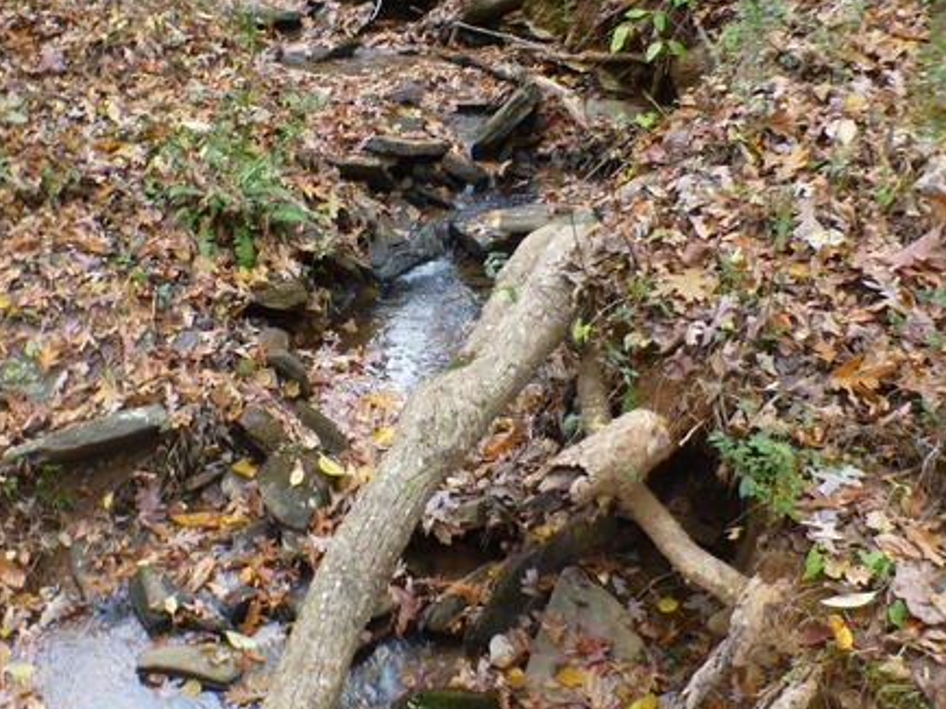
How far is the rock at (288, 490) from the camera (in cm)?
275.0
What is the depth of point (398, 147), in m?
4.660
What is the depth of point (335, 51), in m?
5.535
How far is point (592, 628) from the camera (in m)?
2.610
